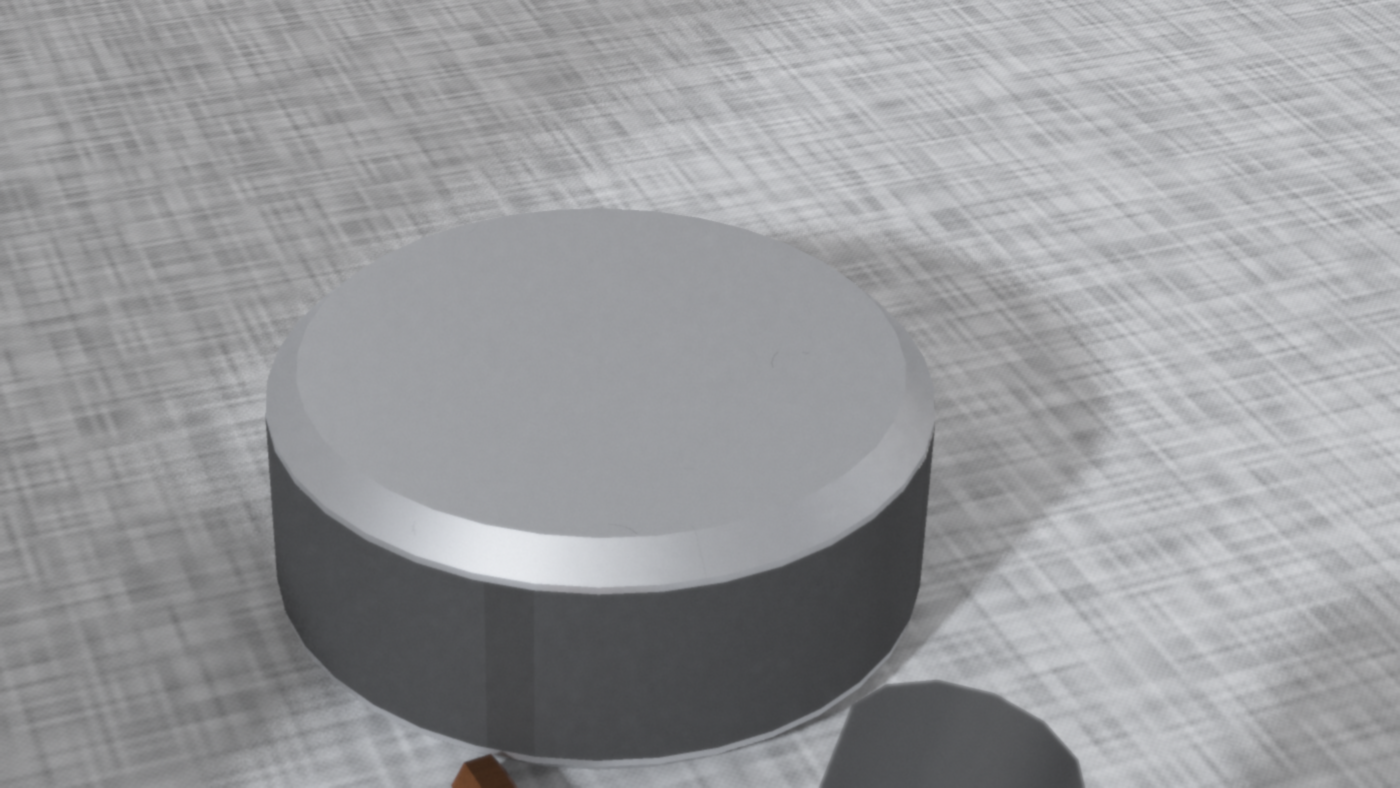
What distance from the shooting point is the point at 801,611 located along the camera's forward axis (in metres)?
0.318

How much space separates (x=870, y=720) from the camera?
8.82 inches

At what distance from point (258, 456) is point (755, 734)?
9.4cm

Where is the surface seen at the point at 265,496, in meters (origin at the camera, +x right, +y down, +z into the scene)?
(-0.060, 0.014, 0.372)

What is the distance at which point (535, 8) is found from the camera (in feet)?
1.660

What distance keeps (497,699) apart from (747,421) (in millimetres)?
46

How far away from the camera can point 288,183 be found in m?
0.447

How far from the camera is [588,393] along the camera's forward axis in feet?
1.090

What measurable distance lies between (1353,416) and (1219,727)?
0.078 metres

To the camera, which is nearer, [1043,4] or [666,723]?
[666,723]

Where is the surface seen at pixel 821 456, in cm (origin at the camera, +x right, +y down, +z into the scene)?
(1.5, 0.8, 32.2)

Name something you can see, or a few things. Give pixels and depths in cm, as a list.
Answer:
- can (599, 486): 31.6 cm

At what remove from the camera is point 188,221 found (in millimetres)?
435

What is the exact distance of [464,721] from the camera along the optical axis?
1.052 feet

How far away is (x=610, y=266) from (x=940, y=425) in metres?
0.062

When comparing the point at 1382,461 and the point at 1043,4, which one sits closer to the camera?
the point at 1382,461

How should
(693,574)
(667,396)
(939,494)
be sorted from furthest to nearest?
(939,494) → (667,396) → (693,574)

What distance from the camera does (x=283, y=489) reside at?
0.329 m
